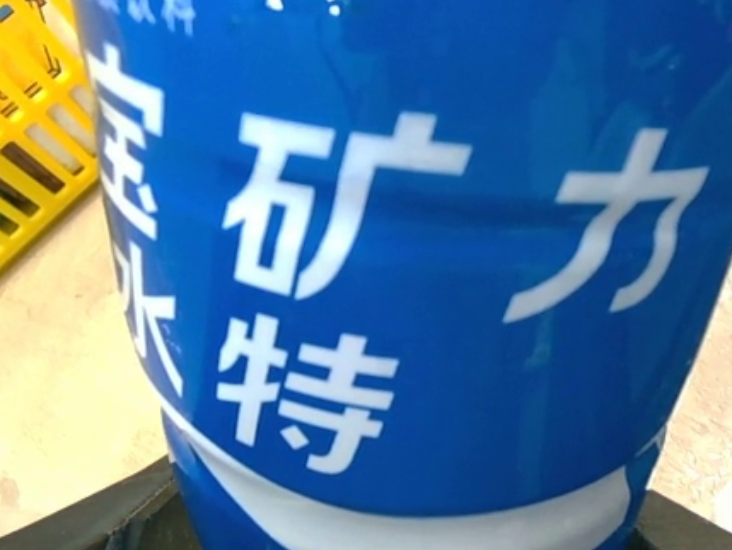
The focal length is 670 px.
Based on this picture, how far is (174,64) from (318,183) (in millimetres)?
13

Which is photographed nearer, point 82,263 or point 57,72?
point 57,72

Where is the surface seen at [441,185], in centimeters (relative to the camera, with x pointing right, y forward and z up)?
(0.5, 4.7, 0.6)

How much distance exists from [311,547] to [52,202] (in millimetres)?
365

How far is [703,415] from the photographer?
0.806ft

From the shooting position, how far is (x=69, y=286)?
376 millimetres

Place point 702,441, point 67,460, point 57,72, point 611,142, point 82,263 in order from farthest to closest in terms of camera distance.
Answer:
1. point 82,263
2. point 57,72
3. point 67,460
4. point 702,441
5. point 611,142

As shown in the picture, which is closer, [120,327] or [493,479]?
[493,479]

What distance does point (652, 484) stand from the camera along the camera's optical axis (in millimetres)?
240

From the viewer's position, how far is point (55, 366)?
352 mm

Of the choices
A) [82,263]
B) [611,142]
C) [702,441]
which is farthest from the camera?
[82,263]

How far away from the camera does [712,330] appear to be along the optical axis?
0.857 feet

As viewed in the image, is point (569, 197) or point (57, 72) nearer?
point (569, 197)

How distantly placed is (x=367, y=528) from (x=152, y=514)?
4.7 centimetres

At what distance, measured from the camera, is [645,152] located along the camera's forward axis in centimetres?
4.7

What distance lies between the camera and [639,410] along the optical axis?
59 mm

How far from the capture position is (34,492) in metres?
0.318

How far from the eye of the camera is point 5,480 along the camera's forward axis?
12.86 inches

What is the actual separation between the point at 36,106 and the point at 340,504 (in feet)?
1.124

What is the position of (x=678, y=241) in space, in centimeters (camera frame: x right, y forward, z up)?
(2.5, 5.2, 0.3)

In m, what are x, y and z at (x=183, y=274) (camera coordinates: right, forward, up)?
(-0.015, 0.057, 0.000)

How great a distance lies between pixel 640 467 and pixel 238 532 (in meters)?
0.042

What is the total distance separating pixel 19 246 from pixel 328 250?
0.384 meters
